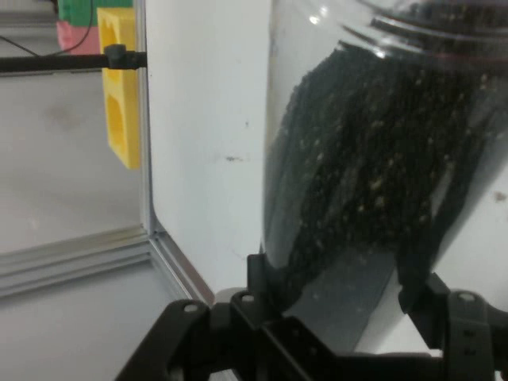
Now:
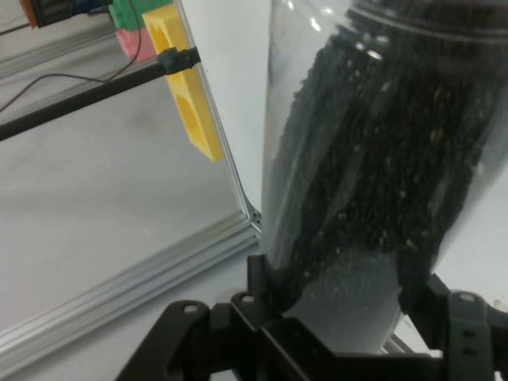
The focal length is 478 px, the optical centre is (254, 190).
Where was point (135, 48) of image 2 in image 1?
[73, 43]
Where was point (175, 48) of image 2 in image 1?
[124, 46]
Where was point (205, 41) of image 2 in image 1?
[157, 49]
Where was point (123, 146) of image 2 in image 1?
[32, 132]
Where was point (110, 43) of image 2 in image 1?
[48, 31]
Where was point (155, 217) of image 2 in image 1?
[48, 211]
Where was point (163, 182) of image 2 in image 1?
[66, 178]
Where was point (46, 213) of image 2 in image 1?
out of view
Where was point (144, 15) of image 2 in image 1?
[99, 9]
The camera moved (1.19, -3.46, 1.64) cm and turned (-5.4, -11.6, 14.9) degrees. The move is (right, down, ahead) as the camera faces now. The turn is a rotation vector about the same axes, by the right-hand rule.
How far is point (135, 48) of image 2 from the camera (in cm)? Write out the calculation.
In image 1: (73, 43)
Lens distortion: small
Without the rotation = (73, 43) rotated by (5.4, 11.6, -14.9) degrees = (137, 42)
Disparity in y = 42 - 48 = -6 px, too small to triangulate
Estimated depth ≈ 202.4 cm
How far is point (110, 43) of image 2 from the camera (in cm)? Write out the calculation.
In image 1: (48, 31)
Lens distortion: small
Without the rotation = (48, 31) rotated by (5.4, 11.6, -14.9) degrees = (112, 38)
Disparity in y = 38 - 43 = -5 px, too small to triangulate
Estimated depth ≈ 262.5 cm
